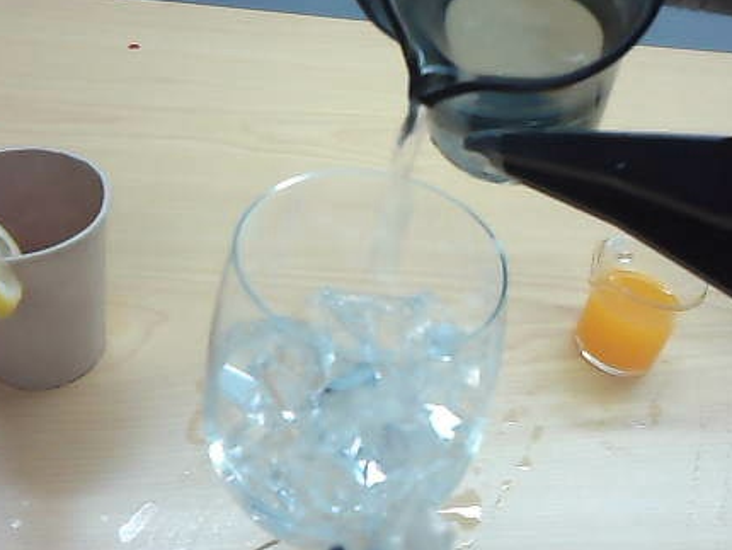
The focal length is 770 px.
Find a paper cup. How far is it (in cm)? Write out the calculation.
Location: (48, 194)
Edges: (8, 150), (8, 383)
Size in pixels = 383 - 150 = 233 px
Real size ≈ 10.7 cm
Distance = focal length * real size / size in pixels = 770 * 10.7 / 233 = 35.4 cm
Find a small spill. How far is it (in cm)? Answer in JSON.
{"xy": [128, 532], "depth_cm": 32.4}
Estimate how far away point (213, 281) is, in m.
0.438
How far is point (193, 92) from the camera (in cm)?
57.8
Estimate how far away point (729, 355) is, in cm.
47.2
